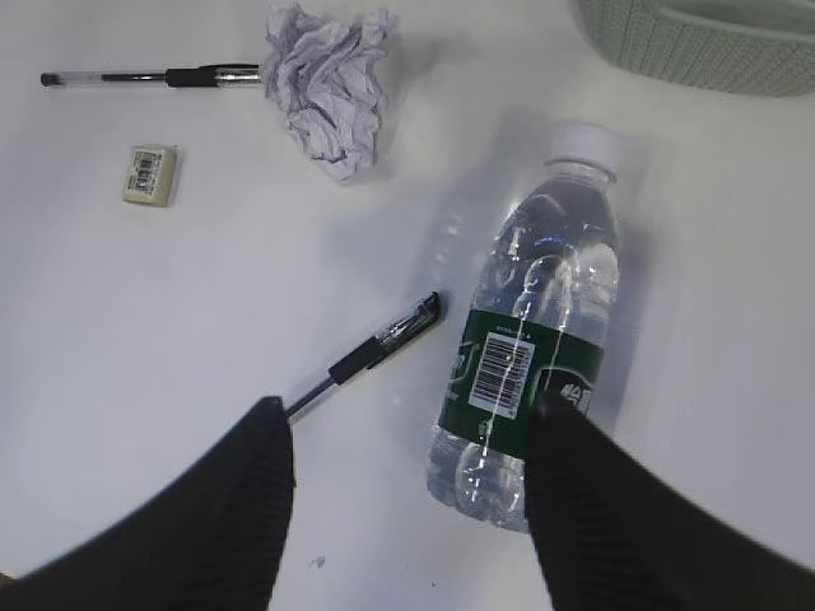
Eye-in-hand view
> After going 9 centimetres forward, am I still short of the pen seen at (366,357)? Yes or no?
Yes.
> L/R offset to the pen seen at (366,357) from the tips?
Left by 1.6 centimetres.
